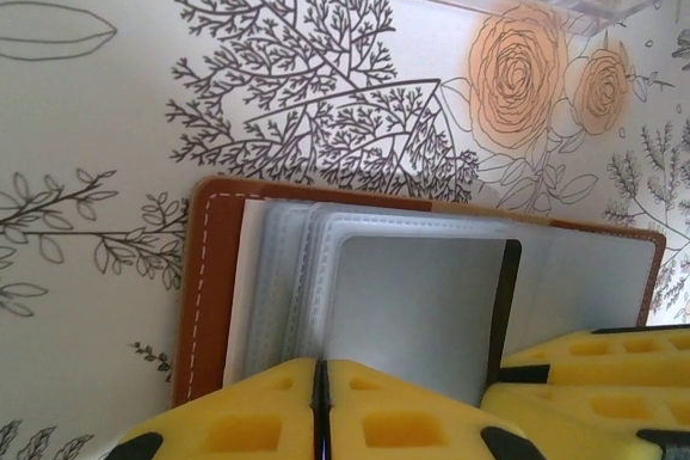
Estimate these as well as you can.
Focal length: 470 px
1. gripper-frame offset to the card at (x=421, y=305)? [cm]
Travel 2.3 cm to the right, 0.7 cm up and 1.6 cm forward.
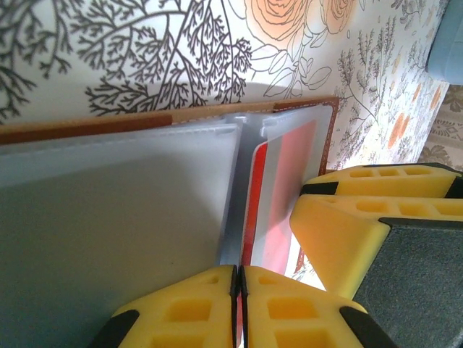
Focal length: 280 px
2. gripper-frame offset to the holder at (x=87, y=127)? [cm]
Travel 3.0 cm to the left, 5.7 cm up and 1.8 cm back.
